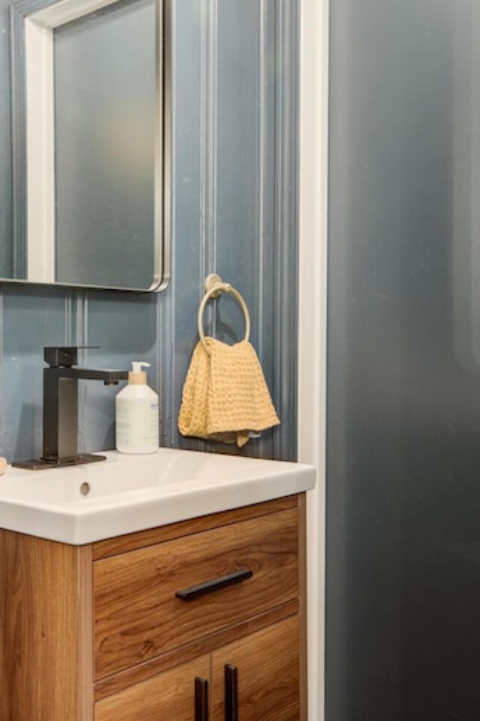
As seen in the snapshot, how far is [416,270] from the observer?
183cm

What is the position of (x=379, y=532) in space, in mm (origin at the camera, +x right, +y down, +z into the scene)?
(322, 403, 1896)

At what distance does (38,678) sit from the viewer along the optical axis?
103 cm

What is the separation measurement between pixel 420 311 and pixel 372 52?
2.05 feet

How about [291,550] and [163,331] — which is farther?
[163,331]

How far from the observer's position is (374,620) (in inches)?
74.9

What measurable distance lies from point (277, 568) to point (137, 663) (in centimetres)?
35

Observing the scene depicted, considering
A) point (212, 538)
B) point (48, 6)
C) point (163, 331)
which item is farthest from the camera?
point (163, 331)

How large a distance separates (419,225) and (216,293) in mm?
479

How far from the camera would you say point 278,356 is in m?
1.98

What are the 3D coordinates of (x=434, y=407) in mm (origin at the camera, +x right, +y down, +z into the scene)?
(428, 105, 1810)

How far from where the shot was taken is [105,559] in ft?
3.34

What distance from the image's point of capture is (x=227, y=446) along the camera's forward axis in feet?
6.25

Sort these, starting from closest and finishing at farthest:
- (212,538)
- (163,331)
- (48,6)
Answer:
1. (212,538)
2. (48,6)
3. (163,331)

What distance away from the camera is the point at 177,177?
1758 mm

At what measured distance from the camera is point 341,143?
1.96 m

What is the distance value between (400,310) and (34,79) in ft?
3.10

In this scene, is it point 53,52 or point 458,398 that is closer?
point 53,52

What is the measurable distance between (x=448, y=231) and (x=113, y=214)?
28.8 inches

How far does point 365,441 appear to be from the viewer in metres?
1.92

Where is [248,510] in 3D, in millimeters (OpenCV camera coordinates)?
(12, 241, 1283)

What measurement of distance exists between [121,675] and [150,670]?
6 cm

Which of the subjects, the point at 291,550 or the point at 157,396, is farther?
the point at 157,396
